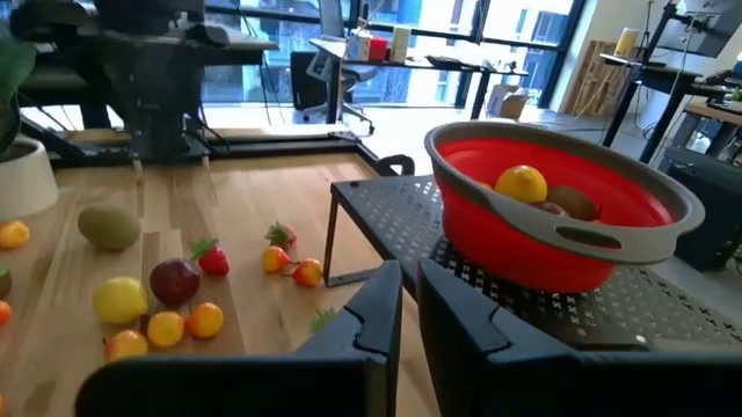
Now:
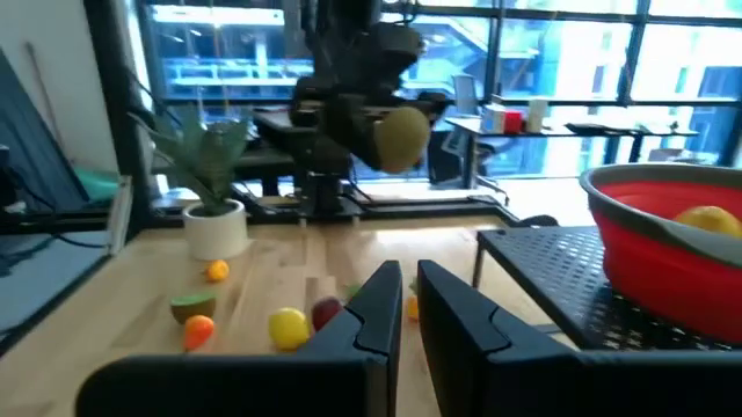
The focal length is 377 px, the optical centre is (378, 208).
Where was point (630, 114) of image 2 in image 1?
[480, 49]
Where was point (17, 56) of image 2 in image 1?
out of view
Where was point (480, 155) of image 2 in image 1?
[346, 82]
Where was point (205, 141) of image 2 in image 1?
out of view
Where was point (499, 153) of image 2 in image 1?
[364, 80]
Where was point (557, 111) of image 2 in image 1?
[419, 41]
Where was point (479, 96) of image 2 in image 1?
[345, 16]
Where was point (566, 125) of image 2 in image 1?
[427, 57]
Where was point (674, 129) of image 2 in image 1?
[512, 68]
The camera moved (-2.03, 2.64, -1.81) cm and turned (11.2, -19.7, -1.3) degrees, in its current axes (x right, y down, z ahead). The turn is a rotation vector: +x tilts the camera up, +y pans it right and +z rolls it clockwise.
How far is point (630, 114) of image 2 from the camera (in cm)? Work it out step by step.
Match in image 1: (480, 49)
Lens distortion: small
With the camera's turn undone = (480, 49) rotated by (-11.2, 19.7, 1.3) degrees = (631, 116)
Disparity in y = 116 − 114 = 2 px, too small to triangulate
Depth ≈ 365.0 cm
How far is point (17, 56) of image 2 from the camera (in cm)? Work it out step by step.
Match in image 1: out of view, so can't triangulate
Depth ≈ 254.5 cm
